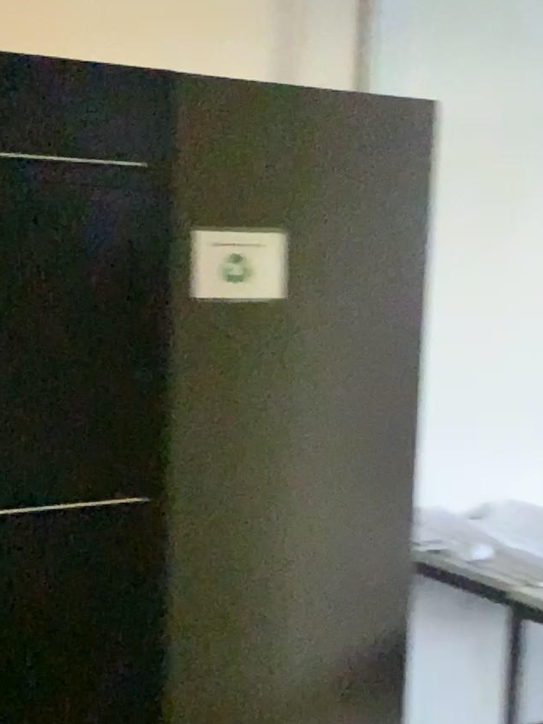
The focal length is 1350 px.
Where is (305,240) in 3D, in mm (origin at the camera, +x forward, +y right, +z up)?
(2979, 77, 261)

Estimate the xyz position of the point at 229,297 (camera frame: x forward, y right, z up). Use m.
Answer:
(2.89, -0.09, 0.13)

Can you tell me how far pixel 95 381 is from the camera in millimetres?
2743

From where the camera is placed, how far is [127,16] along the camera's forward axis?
10.9 ft

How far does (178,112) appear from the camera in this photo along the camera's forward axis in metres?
2.77

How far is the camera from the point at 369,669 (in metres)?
3.25

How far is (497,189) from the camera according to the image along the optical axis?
4.08m

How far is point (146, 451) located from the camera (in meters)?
2.83

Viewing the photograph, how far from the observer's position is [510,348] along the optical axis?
165 inches

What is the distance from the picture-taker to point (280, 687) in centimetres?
308

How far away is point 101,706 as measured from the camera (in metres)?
2.83
